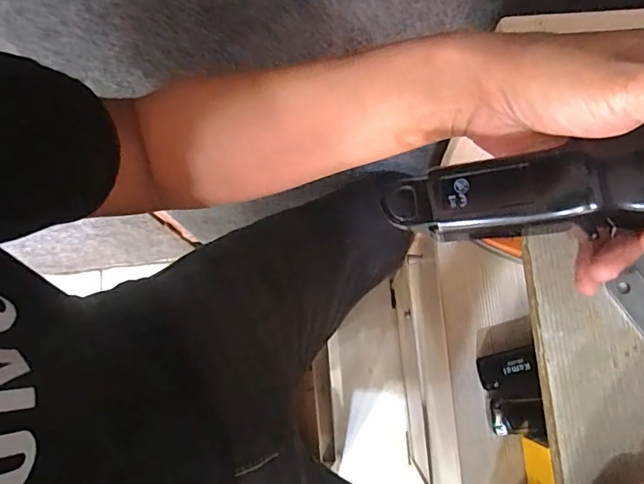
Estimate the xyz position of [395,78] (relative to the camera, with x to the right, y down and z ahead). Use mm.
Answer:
(40, -87, 263)

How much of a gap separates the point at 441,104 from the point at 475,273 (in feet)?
0.972

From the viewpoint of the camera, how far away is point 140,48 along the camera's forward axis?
0.434 metres

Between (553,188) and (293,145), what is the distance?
0.509ft

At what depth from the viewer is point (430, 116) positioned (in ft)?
0.857

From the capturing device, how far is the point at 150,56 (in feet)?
1.454

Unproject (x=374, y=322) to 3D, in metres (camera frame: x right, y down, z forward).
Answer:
(0.124, 0.187, 1.097)

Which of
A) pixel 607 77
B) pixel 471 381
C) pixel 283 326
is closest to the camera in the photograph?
pixel 607 77

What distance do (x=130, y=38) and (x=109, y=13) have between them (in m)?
0.028

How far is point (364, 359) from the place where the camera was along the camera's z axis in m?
1.091

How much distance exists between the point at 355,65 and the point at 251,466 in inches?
15.12

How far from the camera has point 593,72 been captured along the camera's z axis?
19.1cm

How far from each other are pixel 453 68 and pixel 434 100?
2.0 cm

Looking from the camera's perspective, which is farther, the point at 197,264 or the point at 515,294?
the point at 197,264

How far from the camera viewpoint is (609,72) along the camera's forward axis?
187mm

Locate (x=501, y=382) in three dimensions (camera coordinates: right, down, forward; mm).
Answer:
(175, 136, 450)

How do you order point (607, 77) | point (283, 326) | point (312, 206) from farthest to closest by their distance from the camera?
point (312, 206) → point (283, 326) → point (607, 77)

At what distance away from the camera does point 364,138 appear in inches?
11.23

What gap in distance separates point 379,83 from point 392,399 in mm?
902

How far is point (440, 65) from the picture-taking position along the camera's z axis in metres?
0.241

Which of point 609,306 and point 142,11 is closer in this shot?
point 609,306

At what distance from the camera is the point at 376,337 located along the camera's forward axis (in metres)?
1.093

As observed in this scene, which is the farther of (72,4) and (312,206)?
(312,206)
